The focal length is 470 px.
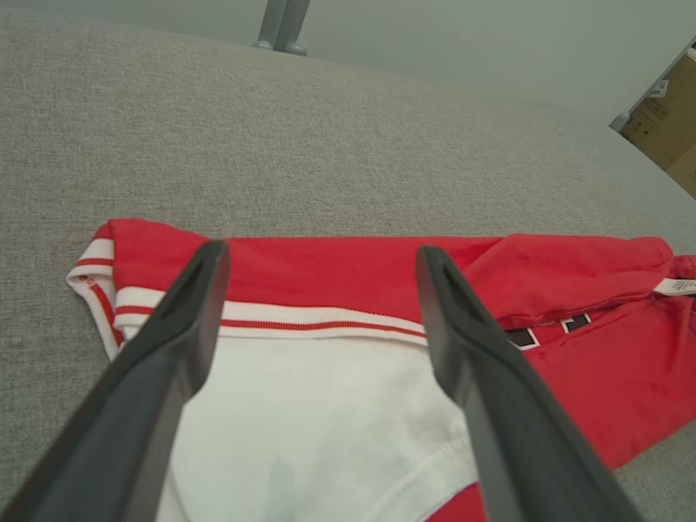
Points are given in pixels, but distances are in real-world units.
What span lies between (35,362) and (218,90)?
218 mm

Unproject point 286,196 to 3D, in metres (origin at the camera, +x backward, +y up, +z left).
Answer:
(-0.263, 0.037, 0.035)

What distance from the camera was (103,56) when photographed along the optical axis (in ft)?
0.937

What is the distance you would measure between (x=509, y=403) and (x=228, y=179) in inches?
8.32

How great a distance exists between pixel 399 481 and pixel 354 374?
45mm

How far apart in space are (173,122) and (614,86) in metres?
1.055

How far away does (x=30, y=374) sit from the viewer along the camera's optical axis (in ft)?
0.511

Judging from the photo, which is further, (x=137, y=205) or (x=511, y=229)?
(x=511, y=229)

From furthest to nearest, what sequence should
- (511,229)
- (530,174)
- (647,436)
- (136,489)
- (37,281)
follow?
(530,174) → (511,229) → (647,436) → (37,281) → (136,489)

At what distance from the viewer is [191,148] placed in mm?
256

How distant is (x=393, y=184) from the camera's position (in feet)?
1.020

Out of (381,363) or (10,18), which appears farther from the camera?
(10,18)

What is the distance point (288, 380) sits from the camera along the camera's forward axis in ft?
0.632

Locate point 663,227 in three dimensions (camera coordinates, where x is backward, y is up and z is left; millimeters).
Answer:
(-455, 32, -294)

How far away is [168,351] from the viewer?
0.252 ft

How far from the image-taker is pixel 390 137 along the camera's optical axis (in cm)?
35.2

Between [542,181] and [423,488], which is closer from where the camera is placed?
[423,488]

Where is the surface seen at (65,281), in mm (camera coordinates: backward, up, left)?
(-179, -9, 114)

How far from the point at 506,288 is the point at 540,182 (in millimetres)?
169

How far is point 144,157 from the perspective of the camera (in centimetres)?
23.8

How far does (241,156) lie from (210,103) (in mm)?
55

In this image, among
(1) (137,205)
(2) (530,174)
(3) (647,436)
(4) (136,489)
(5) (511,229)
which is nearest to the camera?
(4) (136,489)

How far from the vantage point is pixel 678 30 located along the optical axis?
0.940 m
